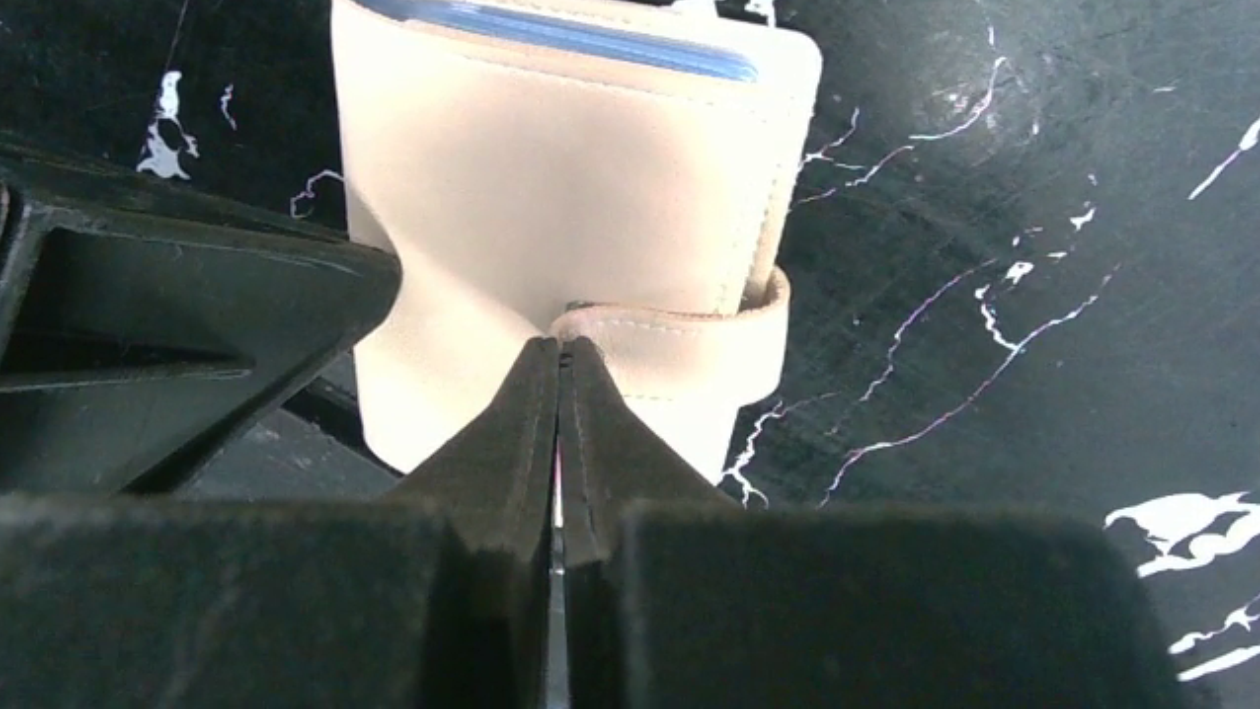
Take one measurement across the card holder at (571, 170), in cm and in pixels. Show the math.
True size ≈ 7.9 cm
Edges: (351, 218), (781, 232)
Apparent size = √((781 - 351)² + (232 - 218)²) = 430 px
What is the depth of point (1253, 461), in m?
0.159
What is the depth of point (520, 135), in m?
0.141
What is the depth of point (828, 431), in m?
0.178
